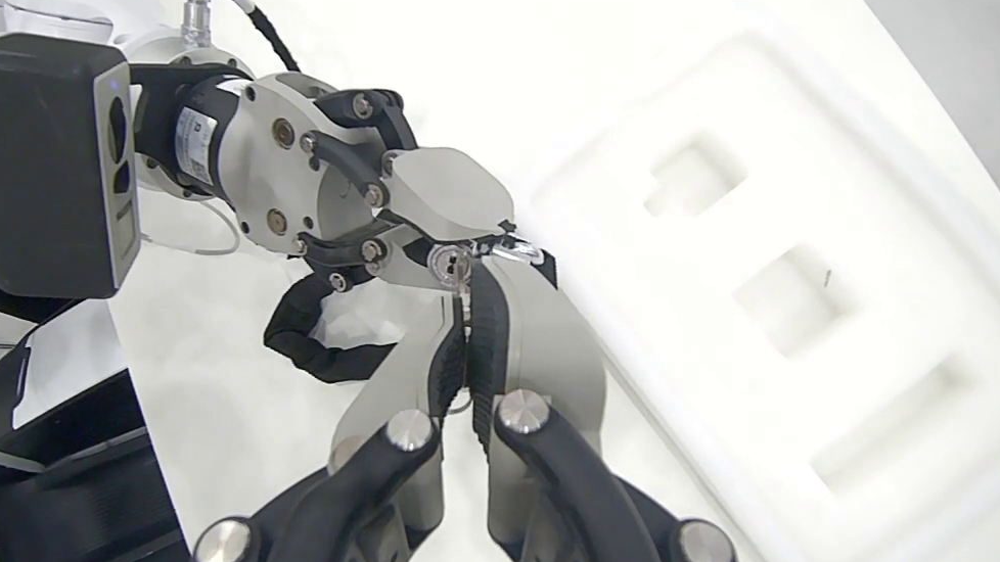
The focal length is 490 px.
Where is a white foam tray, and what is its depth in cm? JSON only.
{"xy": [796, 295], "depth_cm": 26.5}
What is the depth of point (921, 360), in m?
0.246
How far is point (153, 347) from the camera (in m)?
0.384
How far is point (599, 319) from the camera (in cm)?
27.9
